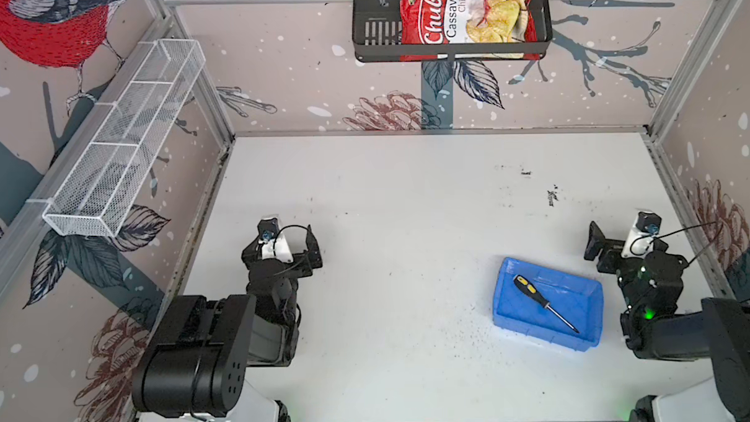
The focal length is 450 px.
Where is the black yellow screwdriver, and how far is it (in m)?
(527, 286), 0.919 m
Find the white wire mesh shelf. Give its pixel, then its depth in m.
(96, 199), 0.707 m
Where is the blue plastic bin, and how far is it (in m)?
(580, 300), 0.920 m
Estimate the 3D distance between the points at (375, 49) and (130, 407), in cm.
83.8
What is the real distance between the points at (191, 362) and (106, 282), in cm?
48.4
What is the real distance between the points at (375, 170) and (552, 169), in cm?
45.6
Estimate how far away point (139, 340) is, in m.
0.897
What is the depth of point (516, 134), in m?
1.253
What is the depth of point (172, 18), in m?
0.978
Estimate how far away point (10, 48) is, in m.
0.639
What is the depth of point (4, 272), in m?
0.574
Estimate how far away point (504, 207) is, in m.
1.082
